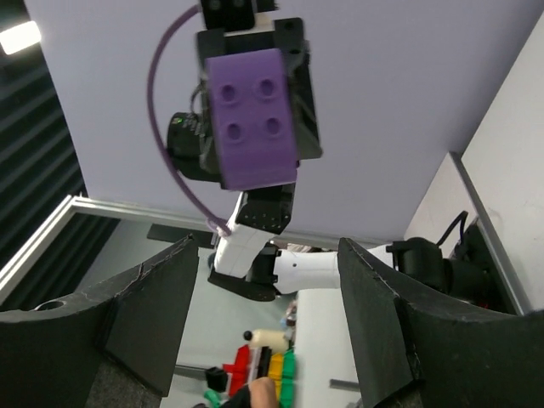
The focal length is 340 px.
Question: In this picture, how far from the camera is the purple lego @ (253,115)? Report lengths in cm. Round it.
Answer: 14 cm.

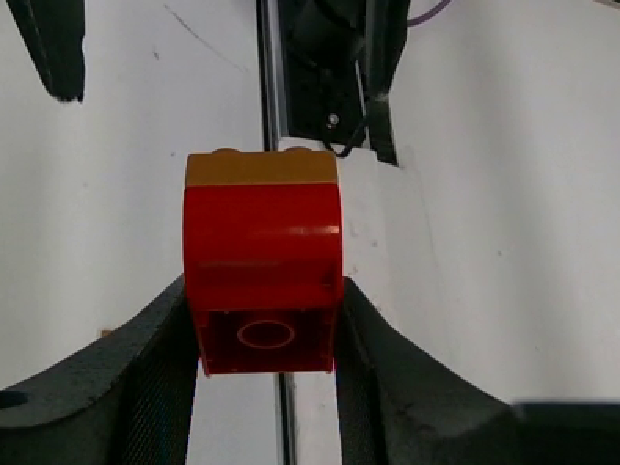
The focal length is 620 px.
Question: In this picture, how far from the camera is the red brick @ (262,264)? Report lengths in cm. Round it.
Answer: 12 cm.

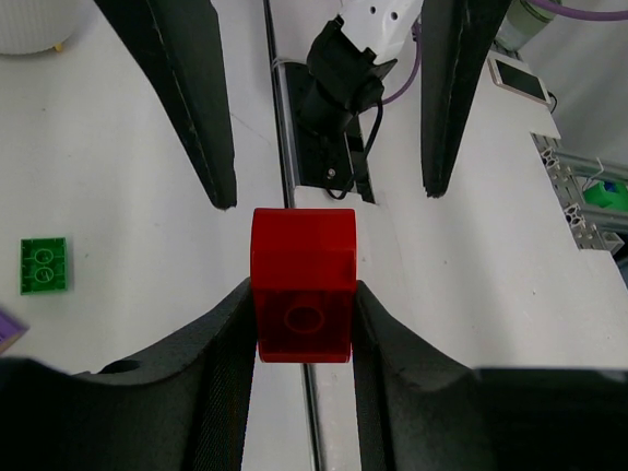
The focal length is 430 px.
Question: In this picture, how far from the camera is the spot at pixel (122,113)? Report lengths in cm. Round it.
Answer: 46 cm.

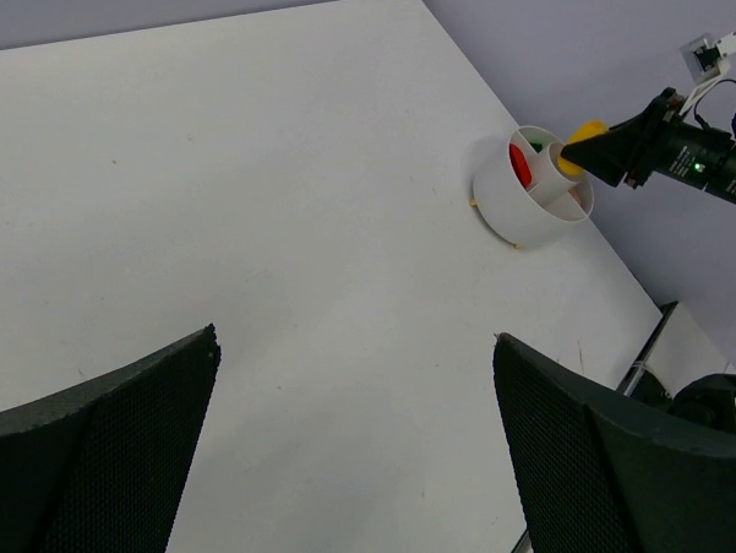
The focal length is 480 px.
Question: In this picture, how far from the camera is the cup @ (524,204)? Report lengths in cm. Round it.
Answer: 59 cm.

